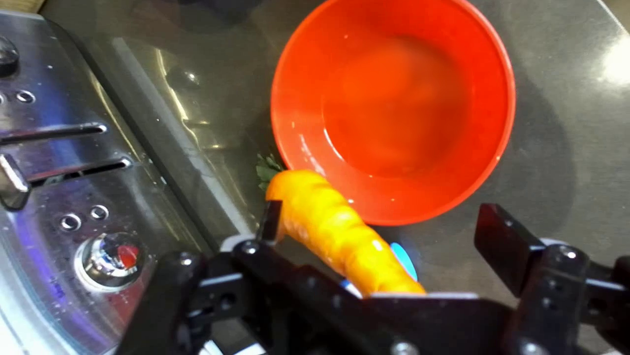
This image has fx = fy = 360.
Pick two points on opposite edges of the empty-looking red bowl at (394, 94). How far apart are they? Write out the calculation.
Real size ~ 14.0 cm
Edge pixels: (271, 112), (514, 112)
Apparent size = 514 - 271 = 243 px
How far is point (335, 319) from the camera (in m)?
0.080
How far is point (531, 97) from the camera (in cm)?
21.9
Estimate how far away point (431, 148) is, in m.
0.243
